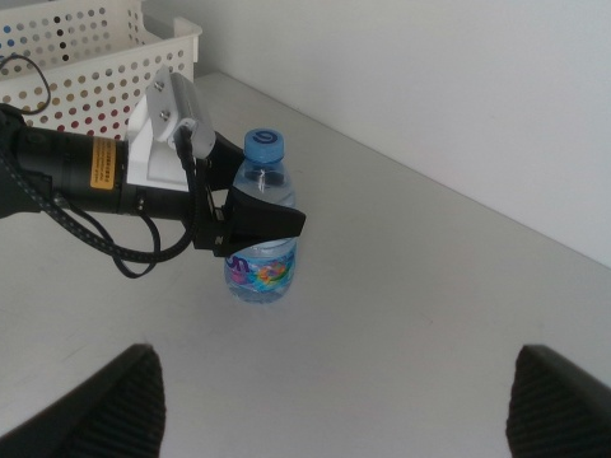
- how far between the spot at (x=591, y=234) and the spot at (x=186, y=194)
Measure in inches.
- 17.3 inches.
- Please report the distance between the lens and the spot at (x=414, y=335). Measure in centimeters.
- 51.1 centimeters.
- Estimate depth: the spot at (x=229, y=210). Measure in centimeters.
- 40.4 centimeters.
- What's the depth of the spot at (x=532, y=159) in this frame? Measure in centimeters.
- 61.7 centimeters.
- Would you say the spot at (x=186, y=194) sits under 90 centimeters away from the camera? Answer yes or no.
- Yes.
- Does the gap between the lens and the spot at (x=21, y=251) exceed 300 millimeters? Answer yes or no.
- Yes.
